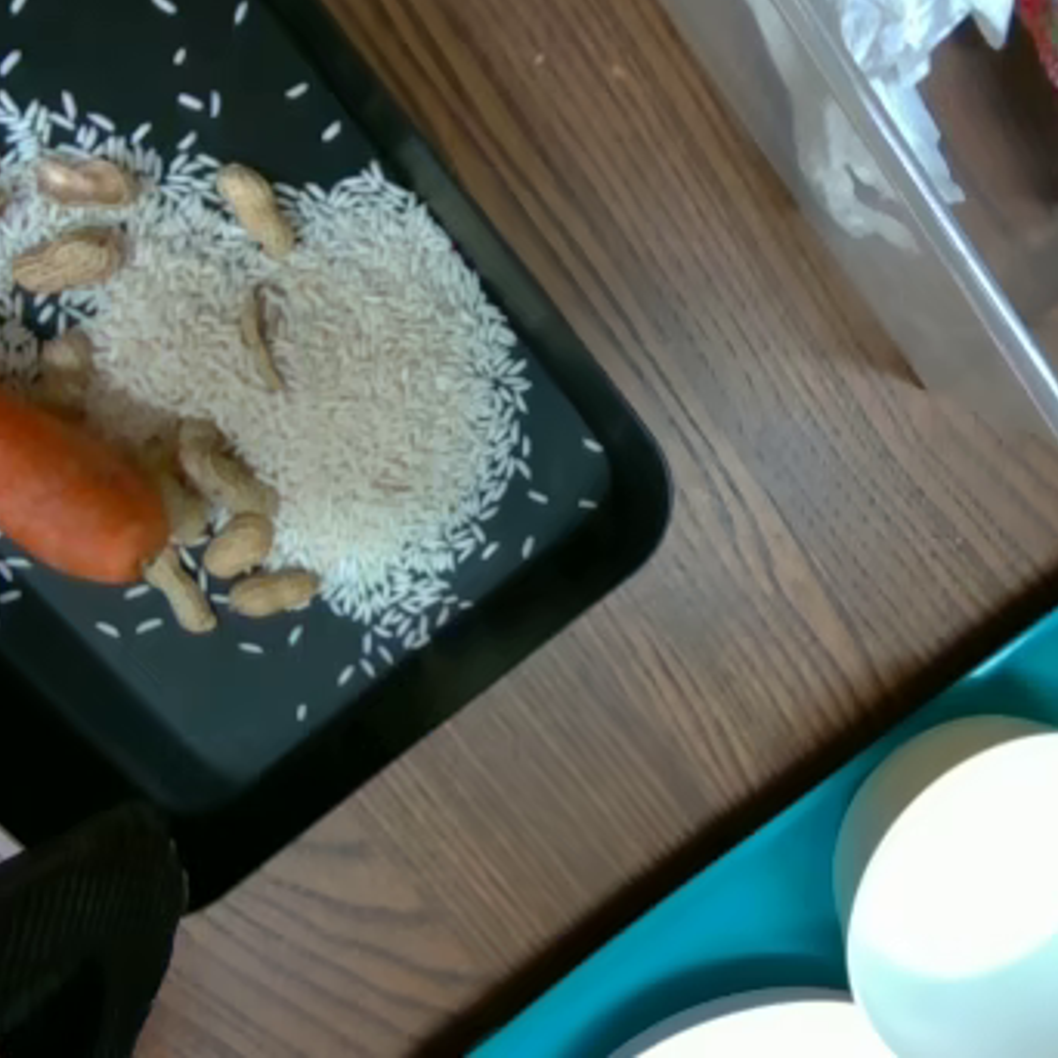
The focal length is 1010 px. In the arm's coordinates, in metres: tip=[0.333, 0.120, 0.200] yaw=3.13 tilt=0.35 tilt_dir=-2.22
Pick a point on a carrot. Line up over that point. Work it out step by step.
Carrot: pixel (47, 484)
Where the gripper would land: (505, 499)
Error right in the picture ≈ -0.110 m
Error up in the picture ≈ 0.012 m
Picture right, in the arm's axes = (cos(yaw), sin(yaw)) = (cos(3.13), sin(3.13)) = (-1.000, 0.012)
Picture up, in the arm's axes = (-sin(yaw), cos(yaw)) = (-0.012, -1.000)
Move = error right · picture right + error up · picture up = -0.110 · (-1.000, 0.012) + 0.012 · (-0.012, -1.000) = (0.110, -0.013) m
Goal = tip + move = (0.333, 0.120) + (0.110, -0.013) = (0.443, 0.107) m
Length of the move = √(0.110² + (-0.013)²) = 0.111 m
Lined up before the move (within 0.02 m)? 0.111 ≥ 0.02, so no
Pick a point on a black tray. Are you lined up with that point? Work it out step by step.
Black tray: pixel (69, 719)
Where the gripper would land: (505, 499)
Error right in the picture ≈ -0.122 m
Error up in the picture ≈ -0.059 m
Picture right, in the arm's axes = (cos(yaw), sin(yaw)) = (cos(3.13), sin(3.13)) = (-1.000, 0.012)
Picture up, in the arm's axes = (-sin(yaw), cos(yaw)) = (-0.012, -1.000)
Move = error right · picture right + error up · picture up = -0.122 · (-1.000, 0.012) + (-0.059) · (-0.012, -1.000) = (0.123, 0.058) m
Goal = tip + move = (0.333, 0.120) + (0.123, 0.058) = (0.456, 0.178) m
Length of the move = √(0.123² + 0.058²) = 0.136 m
Lined up (within 0.02 m)? 0.136 ≥ 0.02, so no
